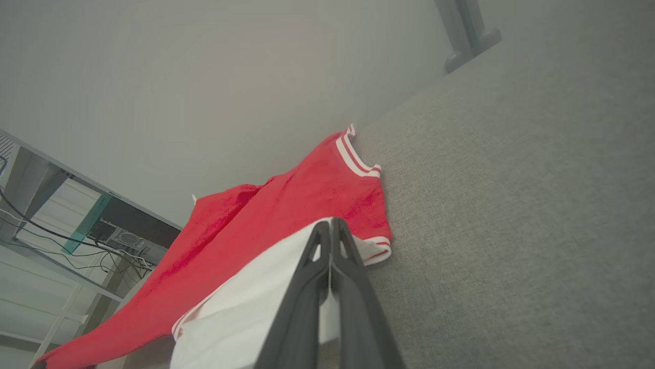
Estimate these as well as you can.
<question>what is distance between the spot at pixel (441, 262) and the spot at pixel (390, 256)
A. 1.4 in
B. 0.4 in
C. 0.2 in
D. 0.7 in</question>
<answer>A</answer>
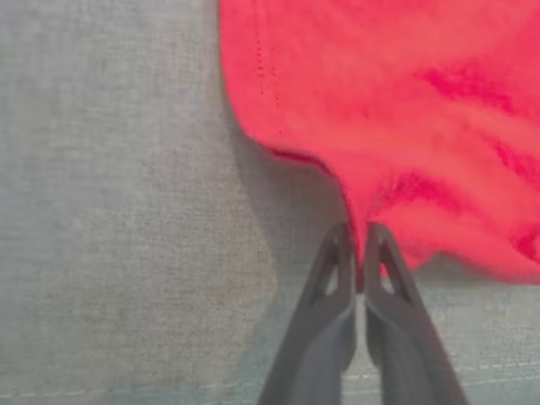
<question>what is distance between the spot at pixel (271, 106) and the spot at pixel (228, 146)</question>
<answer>0.8 in</answer>
